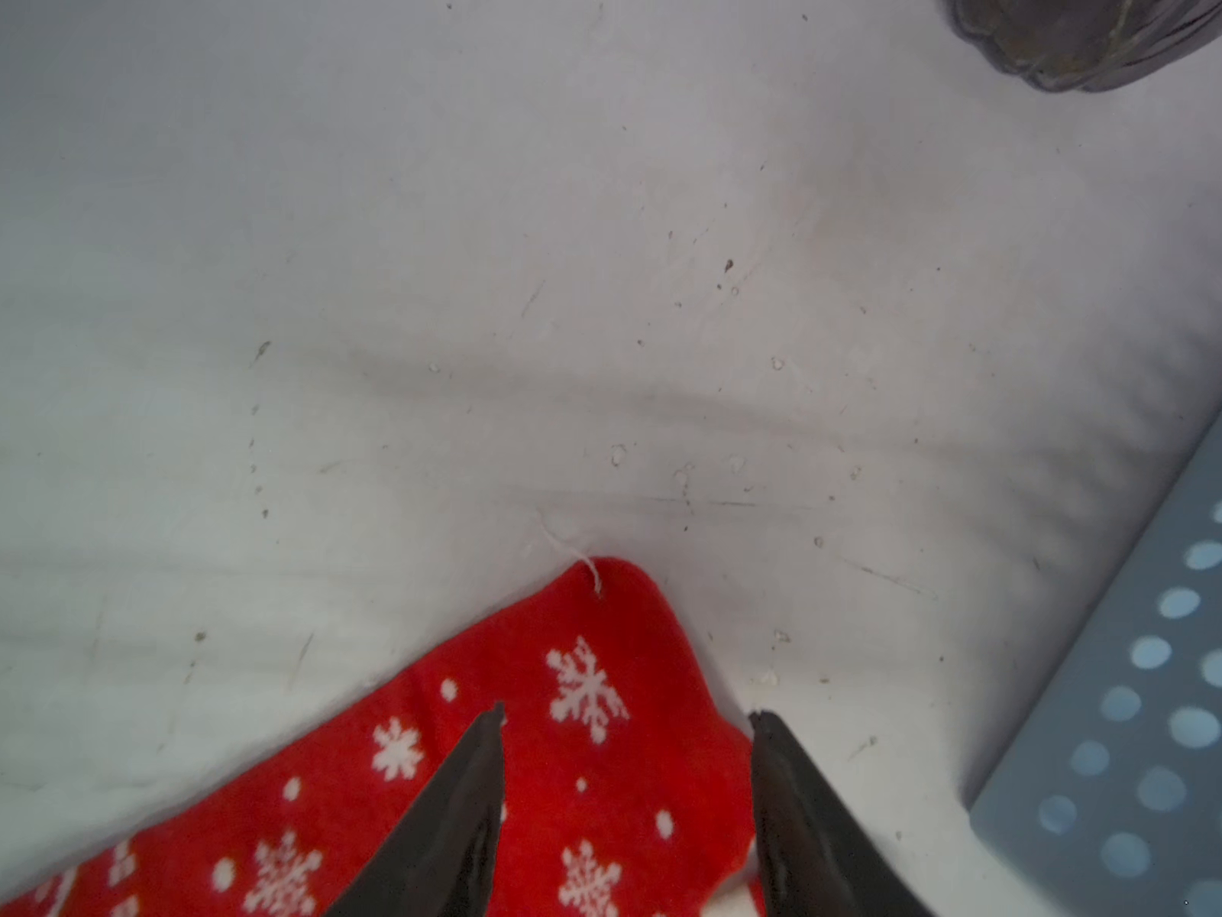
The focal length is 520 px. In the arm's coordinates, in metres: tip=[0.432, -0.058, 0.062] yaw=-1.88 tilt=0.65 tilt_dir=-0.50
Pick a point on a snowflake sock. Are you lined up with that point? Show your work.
Snowflake sock: at (627, 810)
Where the gripper would land if it went straight down: (616, 692)
Error right in the picture: about 0.003 m
Error up in the picture: about -0.024 m
Picture right, in the arm's axes = (cos(yaw), sin(yaw)) = (cos(-1.88), sin(-1.88)) = (-0.304, -0.953)
Picture up, in the arm's axes = (-sin(yaw), cos(yaw)) = (0.953, -0.304)
Move = error right * picture right + error up * picture up = 0.003 * (-0.304, -0.953) + (-0.024) * (0.953, -0.304) = (-0.024, 0.004) m
New position = tip + move = (0.432, -0.058) + (-0.024, 0.004) = (0.408, -0.054) m
Distance to move = sqrt((-0.024)^2 + 0.004^2) = 0.024 m
Lined up (within 0.02 m)? 0.024 >= 0.02, so no
